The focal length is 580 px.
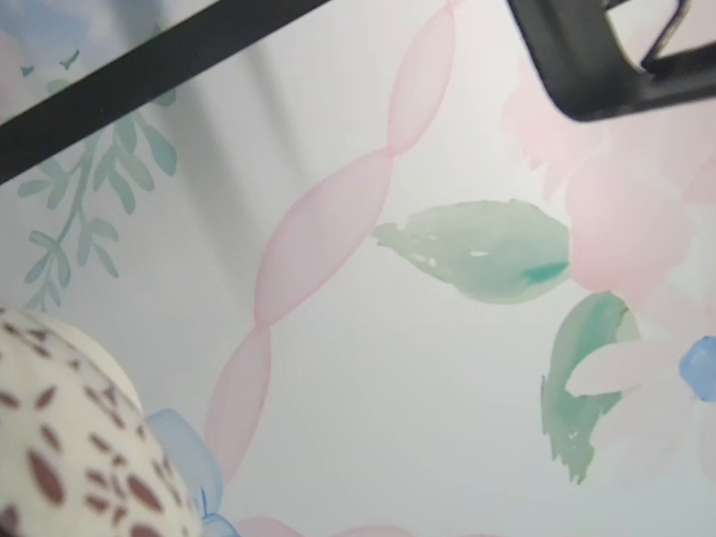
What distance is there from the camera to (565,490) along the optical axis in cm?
32.4

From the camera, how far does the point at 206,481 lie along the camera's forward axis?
277mm

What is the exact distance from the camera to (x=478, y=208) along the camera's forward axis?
0.289 metres

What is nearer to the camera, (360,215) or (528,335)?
(360,215)

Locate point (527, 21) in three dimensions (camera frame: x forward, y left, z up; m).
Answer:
(0.143, -0.035, 0.052)

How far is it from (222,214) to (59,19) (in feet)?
0.354

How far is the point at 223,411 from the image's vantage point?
27.3 centimetres

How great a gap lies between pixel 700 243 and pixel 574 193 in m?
0.064

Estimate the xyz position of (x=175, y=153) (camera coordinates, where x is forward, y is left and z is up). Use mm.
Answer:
(249, 84, 49)

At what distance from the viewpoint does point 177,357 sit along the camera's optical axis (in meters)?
0.263

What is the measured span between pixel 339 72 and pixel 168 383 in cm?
15.7

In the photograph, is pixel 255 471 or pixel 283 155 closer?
pixel 283 155

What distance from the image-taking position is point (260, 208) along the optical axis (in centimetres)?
26.3

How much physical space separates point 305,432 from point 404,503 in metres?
0.061

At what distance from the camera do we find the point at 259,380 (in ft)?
0.904

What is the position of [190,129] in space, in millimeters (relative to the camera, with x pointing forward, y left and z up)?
(249, 76, 59)

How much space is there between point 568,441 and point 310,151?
185mm

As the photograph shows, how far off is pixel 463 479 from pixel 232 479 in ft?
0.376

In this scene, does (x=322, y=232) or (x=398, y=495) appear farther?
(x=398, y=495)

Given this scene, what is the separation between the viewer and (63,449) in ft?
0.185

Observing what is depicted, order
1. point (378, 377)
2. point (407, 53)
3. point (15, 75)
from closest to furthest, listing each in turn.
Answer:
1. point (15, 75)
2. point (407, 53)
3. point (378, 377)

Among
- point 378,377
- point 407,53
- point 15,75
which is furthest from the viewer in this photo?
point 378,377

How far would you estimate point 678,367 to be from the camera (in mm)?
326
